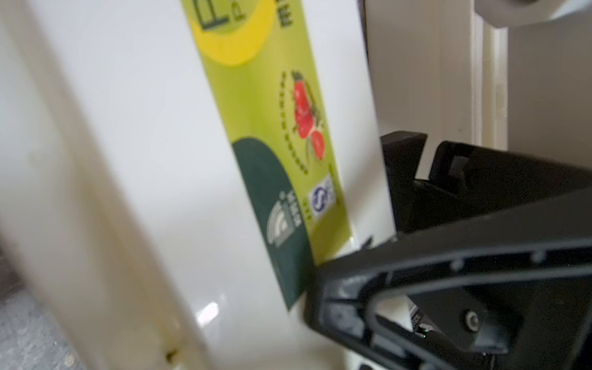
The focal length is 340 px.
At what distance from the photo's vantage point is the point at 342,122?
3.68 inches

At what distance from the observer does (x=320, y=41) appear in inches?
3.34

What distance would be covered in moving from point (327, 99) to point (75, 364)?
0.444ft

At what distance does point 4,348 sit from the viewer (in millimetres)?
104

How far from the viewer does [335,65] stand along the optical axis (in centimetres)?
9.0

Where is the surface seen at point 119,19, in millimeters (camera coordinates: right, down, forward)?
(-26, -23, 46)

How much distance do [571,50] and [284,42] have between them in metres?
0.08

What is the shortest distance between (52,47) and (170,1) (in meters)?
0.02

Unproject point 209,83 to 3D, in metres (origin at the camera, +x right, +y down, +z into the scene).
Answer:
(-0.016, -0.017, 0.059)

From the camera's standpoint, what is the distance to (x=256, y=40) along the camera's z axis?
0.07 meters

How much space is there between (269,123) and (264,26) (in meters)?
0.02

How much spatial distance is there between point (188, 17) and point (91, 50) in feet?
0.06

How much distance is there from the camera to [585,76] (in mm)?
108

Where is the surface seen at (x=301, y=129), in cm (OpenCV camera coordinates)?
(0.1, -1.2, 8.1)

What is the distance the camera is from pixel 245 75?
6.6 centimetres

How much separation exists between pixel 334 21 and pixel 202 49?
4.4 centimetres

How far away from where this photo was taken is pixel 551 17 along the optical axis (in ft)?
0.35

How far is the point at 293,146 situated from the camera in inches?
3.09
